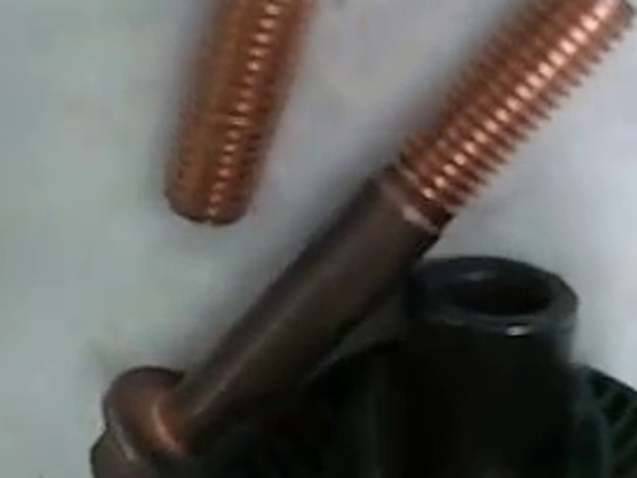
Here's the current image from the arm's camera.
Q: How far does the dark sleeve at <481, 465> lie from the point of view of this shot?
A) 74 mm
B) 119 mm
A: B
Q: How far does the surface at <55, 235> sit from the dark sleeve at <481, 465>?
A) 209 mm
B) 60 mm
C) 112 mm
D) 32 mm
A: B
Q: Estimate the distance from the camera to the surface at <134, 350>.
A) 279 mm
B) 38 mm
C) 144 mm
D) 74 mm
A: C
